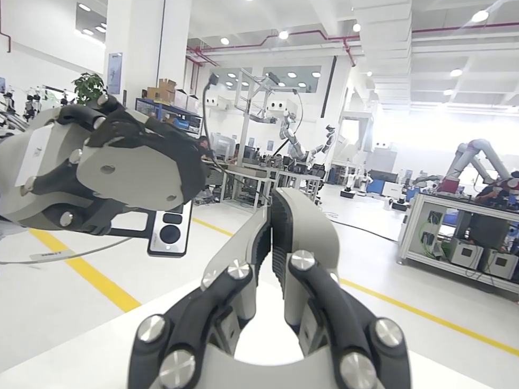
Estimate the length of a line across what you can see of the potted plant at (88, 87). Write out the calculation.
Real size ≈ 52.4 cm
Opposite edges: (75, 92), (103, 83)
Size in the image = √((103 − 75)² + (92 − 83)²) = 29 px
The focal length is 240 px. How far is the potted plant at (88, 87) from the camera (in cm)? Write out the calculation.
Depth = focal length × real size ÷ size in the image = 240 × 52.4 ÷ 29 = 433.7 cm
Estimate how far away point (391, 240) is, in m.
3.963
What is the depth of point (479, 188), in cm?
320.9
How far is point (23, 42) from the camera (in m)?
5.137
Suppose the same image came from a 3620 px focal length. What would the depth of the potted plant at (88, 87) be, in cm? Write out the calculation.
Depth = focal length × real size ÷ size in the image = 3620 × 52.4 ÷ 29 = 6541.0 cm
